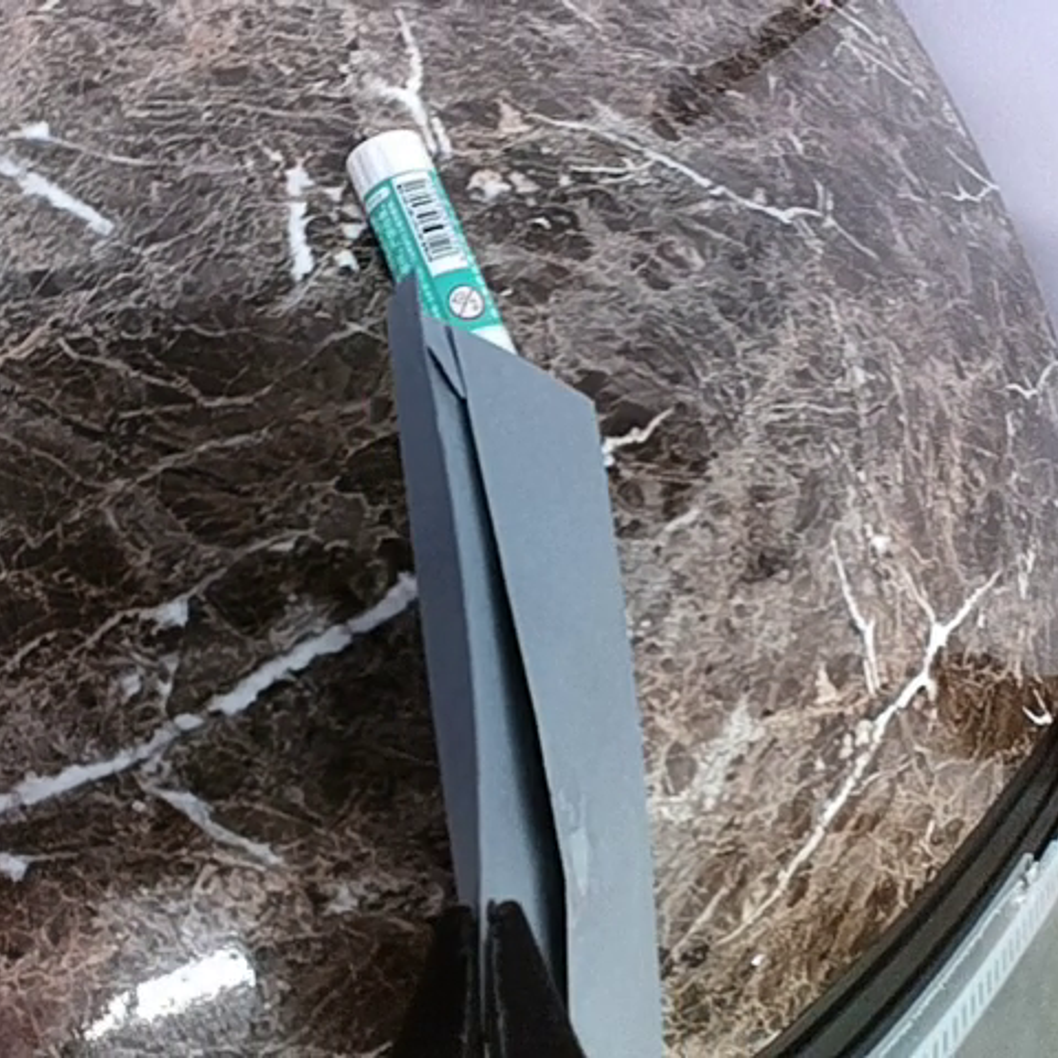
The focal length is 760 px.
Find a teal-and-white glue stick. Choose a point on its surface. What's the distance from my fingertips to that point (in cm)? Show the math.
Where the fingertips would meet: pixel (484, 932), depth ≈ 9.2 cm
Teal-and-white glue stick: pixel (393, 177), depth ≈ 19.6 cm
Ahead = object depth − fingertip depth = 19.6 − 9.2 = 10.4 cm
Right of the fingertips ≈ -2.3 cm
Down from the fingertips ≈ -15.3 cm
Distance = √(ahead² + right² + down²) = √(10.4² + (-2.3)² + (-15.3)²) = 18.6 cm
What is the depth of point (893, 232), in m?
0.381
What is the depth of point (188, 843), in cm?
15.8
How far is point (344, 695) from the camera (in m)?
0.183
